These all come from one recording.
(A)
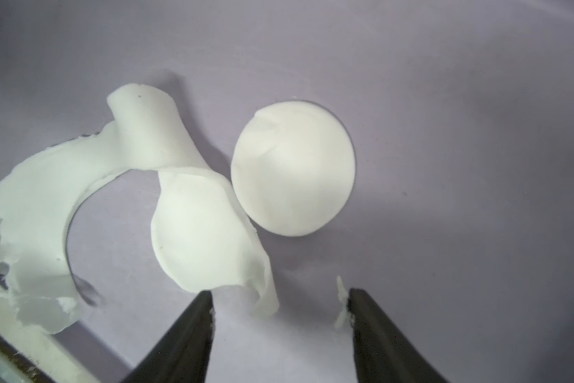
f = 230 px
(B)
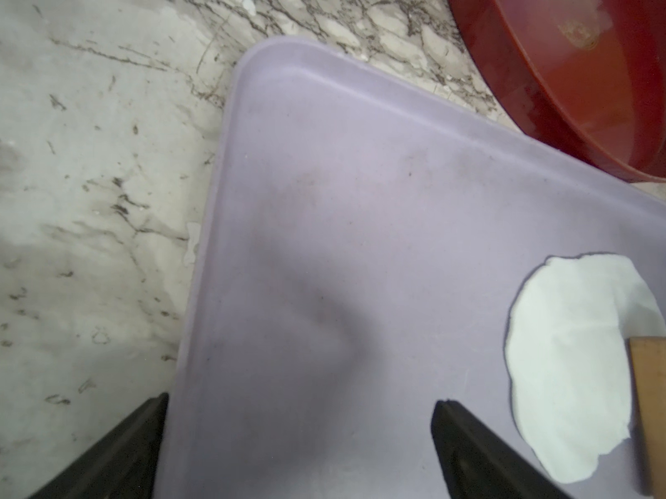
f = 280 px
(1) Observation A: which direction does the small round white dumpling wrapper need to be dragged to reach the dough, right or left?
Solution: left
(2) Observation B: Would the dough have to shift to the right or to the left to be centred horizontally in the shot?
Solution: left
